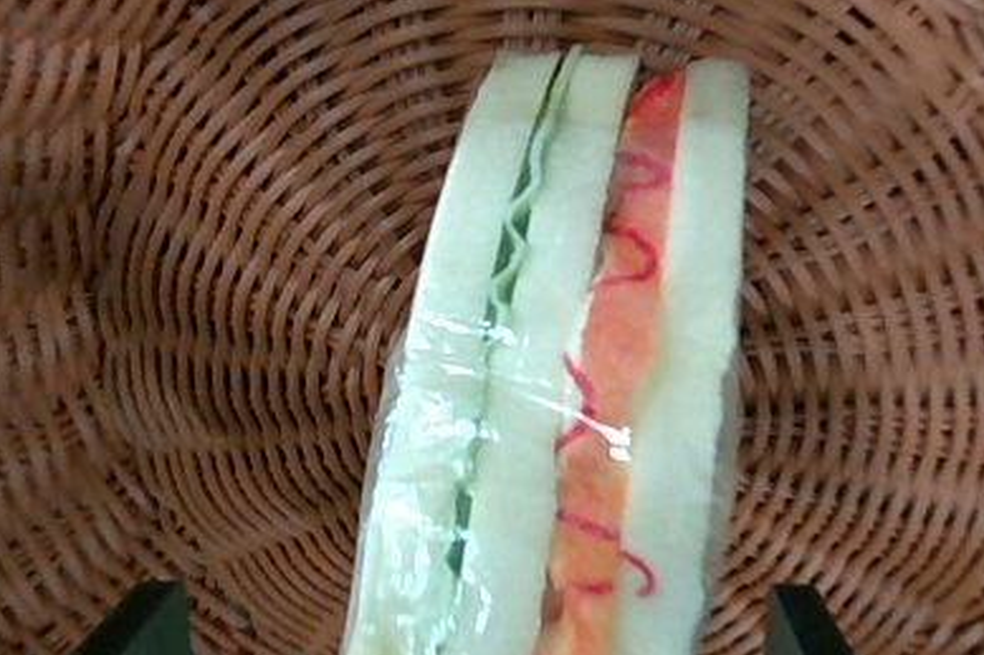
For alignment with the sandwich at pixel (x=552, y=474), what lateral step should the arm take?

11 millimeters right, more or less.

what is distance of the sandwich at pixel (x=552, y=474) to the camera

I'd estimate 142 millimeters.

